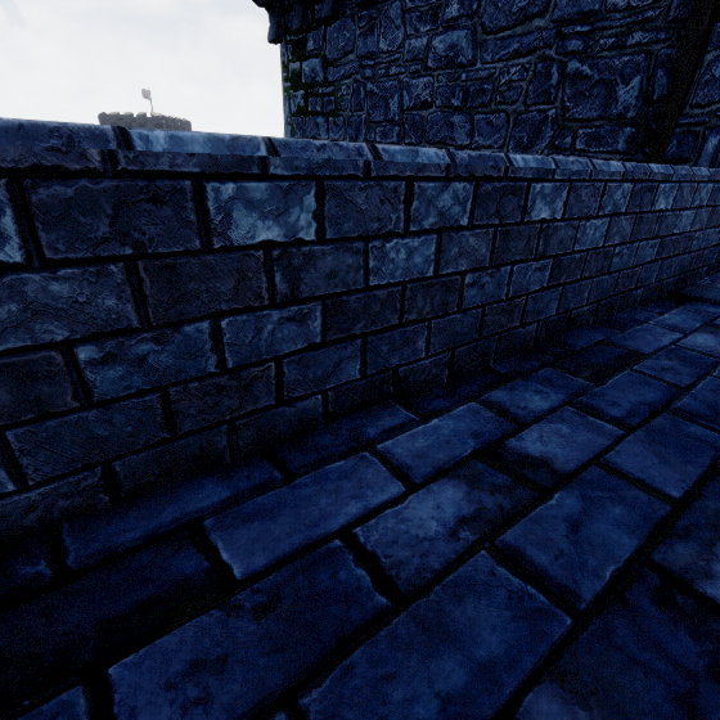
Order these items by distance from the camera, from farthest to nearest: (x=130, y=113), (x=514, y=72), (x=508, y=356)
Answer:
1. (x=130, y=113)
2. (x=514, y=72)
3. (x=508, y=356)

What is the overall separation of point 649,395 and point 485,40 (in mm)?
5171

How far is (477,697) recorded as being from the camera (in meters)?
0.80

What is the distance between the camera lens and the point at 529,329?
240cm

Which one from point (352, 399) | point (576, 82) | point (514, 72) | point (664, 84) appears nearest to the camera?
point (352, 399)

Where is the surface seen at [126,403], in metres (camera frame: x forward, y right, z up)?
(1.18, -0.66, -0.13)

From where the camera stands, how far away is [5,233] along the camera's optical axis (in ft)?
3.00

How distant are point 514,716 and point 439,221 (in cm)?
154

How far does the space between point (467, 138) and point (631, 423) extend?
5.10m

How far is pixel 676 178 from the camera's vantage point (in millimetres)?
2894

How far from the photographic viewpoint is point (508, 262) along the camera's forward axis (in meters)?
2.05

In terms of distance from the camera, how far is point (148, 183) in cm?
104

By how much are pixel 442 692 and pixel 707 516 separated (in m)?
1.08

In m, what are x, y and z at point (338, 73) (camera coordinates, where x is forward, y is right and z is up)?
(7.47, -0.36, 4.98)

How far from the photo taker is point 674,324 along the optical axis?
2.93m

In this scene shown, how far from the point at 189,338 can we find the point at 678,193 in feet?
11.6

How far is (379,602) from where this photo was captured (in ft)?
3.22

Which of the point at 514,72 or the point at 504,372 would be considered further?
the point at 514,72

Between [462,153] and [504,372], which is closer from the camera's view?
[462,153]

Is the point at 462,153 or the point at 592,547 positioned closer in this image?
the point at 592,547

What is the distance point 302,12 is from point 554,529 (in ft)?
31.1

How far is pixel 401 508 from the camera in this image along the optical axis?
128cm

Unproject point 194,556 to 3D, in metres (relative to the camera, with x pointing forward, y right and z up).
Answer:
(1.12, -0.46, -0.55)
